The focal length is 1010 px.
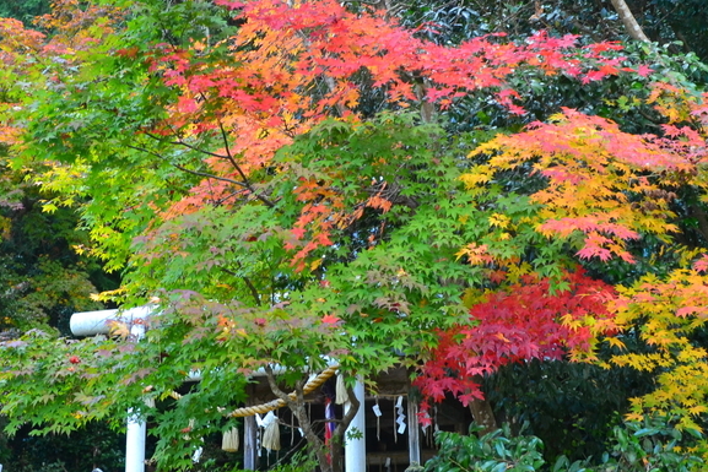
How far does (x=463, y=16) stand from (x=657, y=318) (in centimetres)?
517

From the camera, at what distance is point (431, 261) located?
7464mm

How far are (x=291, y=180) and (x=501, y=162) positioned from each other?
1.61 m

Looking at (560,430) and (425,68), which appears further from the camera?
(560,430)

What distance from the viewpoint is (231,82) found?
7.81m

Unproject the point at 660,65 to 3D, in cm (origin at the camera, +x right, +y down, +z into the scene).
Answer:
(259, -145, 887)

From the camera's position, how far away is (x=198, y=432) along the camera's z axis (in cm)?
857

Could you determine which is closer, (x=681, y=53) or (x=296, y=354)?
(x=296, y=354)

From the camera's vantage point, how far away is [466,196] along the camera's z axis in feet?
25.5

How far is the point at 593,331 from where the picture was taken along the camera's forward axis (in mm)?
7494

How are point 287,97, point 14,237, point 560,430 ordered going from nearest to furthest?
point 287,97 → point 560,430 → point 14,237

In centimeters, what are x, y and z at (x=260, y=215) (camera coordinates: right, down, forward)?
(-72, -16, 768)

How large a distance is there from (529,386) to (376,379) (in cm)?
164

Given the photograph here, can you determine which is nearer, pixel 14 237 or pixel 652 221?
pixel 652 221

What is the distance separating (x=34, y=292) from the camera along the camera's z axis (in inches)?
616

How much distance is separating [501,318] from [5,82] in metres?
4.40

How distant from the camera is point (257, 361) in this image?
7.25 metres

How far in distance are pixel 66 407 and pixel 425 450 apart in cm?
862

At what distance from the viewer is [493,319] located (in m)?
7.59

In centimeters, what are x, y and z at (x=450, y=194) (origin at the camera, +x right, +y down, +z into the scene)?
(74, -32, 792)

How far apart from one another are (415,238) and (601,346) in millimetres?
3103

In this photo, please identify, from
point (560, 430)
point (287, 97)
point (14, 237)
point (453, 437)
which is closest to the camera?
point (453, 437)

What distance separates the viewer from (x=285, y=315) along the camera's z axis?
22.9ft
